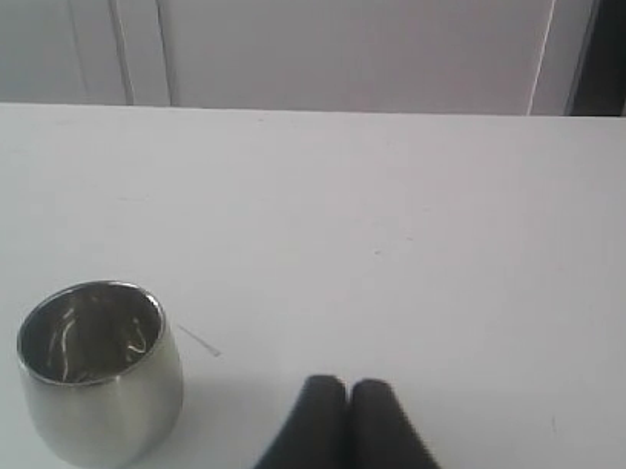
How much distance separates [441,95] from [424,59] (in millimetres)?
64

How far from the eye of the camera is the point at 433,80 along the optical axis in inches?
43.16

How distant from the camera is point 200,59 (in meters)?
1.125

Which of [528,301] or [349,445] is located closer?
[349,445]

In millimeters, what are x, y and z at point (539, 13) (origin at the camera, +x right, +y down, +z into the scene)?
(305, -299, 1012)

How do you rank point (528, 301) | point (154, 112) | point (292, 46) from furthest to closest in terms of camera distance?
point (292, 46), point (154, 112), point (528, 301)

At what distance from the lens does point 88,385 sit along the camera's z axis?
35.0 centimetres

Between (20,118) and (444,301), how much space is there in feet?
1.351

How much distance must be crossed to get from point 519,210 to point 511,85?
567mm

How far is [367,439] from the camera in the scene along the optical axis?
9.5cm

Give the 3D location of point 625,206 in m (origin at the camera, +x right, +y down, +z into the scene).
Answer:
(0.240, -0.022, 0.574)

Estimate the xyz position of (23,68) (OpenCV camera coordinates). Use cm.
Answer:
(-43.0, -24.8, 115.6)

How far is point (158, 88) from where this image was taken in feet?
3.814

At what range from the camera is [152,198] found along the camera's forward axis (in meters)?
0.587

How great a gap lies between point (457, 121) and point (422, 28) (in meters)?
0.421

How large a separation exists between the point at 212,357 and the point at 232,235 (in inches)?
4.60

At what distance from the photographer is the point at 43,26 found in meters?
1.110

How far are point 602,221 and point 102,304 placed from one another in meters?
0.367

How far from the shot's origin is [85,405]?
357mm

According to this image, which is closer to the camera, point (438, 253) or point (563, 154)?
point (438, 253)

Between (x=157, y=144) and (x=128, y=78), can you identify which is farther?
(x=128, y=78)

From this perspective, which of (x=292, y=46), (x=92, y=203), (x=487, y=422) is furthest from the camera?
(x=292, y=46)

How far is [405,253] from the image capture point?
534 millimetres
